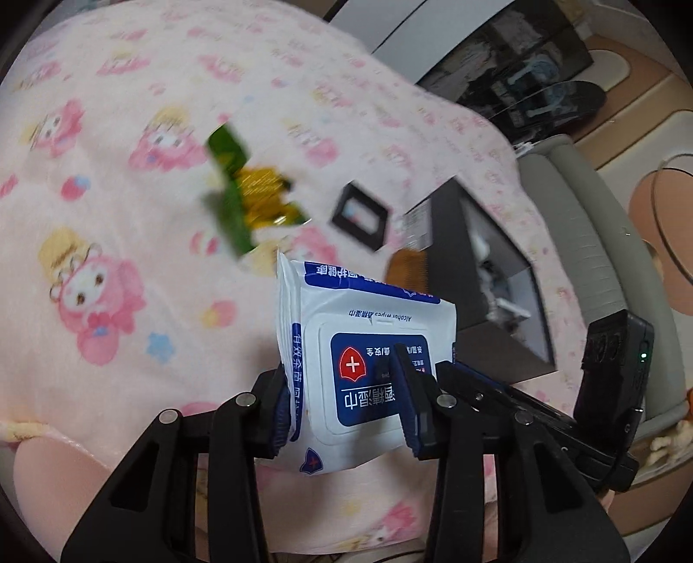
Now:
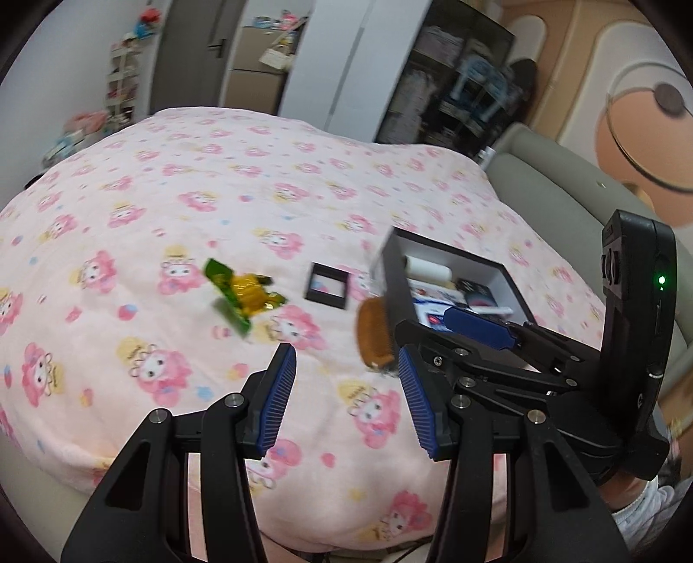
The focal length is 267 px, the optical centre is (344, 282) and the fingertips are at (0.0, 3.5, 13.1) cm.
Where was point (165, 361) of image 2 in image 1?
[107, 279]
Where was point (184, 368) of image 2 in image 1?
[134, 295]
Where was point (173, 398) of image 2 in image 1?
[109, 348]
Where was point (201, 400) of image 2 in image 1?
[154, 360]
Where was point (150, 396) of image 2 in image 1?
[74, 339]
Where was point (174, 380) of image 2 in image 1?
[115, 315]
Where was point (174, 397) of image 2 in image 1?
[111, 347]
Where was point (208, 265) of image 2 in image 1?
[214, 137]
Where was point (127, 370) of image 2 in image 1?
[47, 287]
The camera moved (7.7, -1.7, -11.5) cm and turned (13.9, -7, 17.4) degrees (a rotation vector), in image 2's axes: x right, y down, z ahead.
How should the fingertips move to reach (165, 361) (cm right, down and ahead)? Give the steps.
In image 1: (107, 279)
Lens distortion: too large to triangulate
Depth ≈ 25.1 cm
Right of the camera ≈ -21.0 cm
Down from the camera ≈ 9.4 cm
Offset = (right, down, depth) − fingertips = (-21.0, 9.4, 25.1) − (0.0, 3.5, 13.1) = (-21.0, 5.9, 12.0) cm
Would closing now pinch that exact spot? no
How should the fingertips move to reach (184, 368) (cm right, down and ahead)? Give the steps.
In image 1: (134, 295)
Lens distortion: too large to triangulate
Depth ≈ 26.1 cm
Right of the camera ≈ -18.9 cm
Down from the camera ≈ 10.2 cm
Offset = (right, down, depth) − fingertips = (-18.9, 10.2, 26.1) − (0.0, 3.5, 13.1) = (-18.9, 6.7, 13.0) cm
Would closing now pinch that exact spot? no
